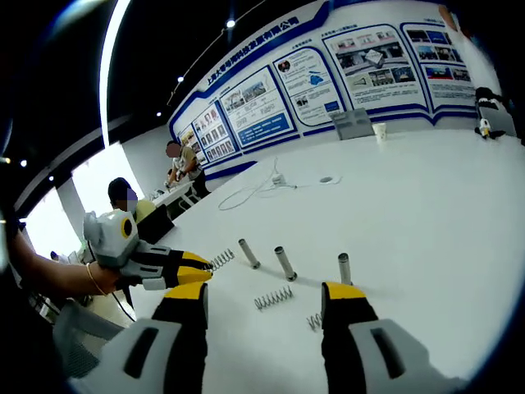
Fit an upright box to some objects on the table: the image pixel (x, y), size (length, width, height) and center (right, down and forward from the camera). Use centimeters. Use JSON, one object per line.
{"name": "metal cylindrical tube", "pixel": [290, 275], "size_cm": [1.4, 1.0, 5.7], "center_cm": [3.3, 9.3, 22.0]}

